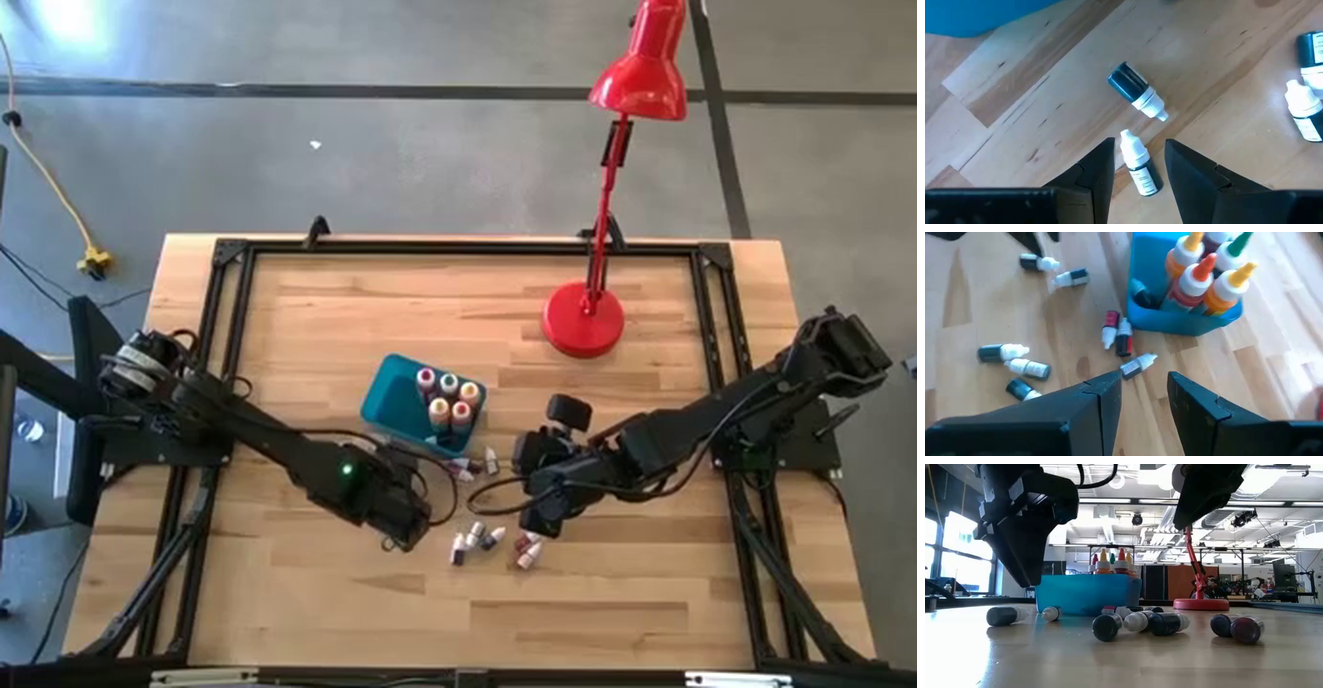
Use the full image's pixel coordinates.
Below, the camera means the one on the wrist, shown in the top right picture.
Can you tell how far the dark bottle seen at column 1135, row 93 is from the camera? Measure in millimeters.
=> 132 mm or so.
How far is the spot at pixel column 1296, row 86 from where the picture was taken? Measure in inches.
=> The spot at pixel column 1296, row 86 sits about 5.6 in away.
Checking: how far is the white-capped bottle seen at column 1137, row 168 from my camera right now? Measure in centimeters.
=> 14.3 cm, roughly.
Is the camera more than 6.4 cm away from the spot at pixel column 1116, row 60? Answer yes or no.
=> Yes.
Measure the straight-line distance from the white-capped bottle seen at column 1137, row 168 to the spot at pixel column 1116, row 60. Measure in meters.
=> roughly 0.078 m
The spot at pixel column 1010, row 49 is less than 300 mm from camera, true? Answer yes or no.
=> Yes.
